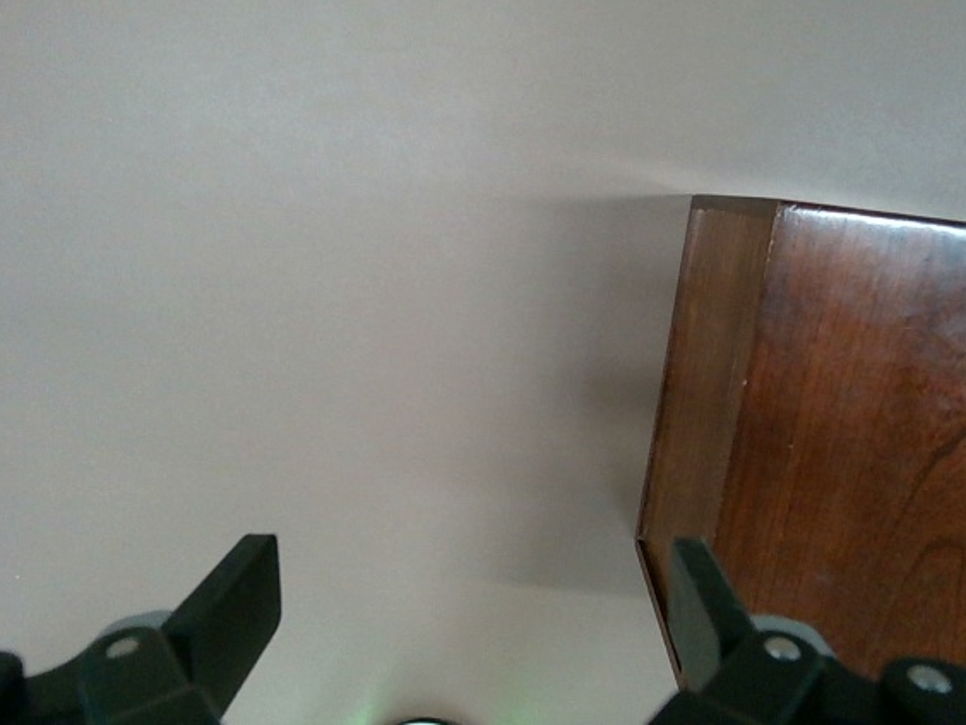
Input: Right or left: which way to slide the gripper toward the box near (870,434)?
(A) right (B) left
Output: A
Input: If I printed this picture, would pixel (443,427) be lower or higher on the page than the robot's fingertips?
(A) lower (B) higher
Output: B
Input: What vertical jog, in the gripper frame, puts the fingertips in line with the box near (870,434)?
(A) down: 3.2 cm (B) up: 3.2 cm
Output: A
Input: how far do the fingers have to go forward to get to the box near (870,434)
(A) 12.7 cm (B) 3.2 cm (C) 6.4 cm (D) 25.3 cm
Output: D
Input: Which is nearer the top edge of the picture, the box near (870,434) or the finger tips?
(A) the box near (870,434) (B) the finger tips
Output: A
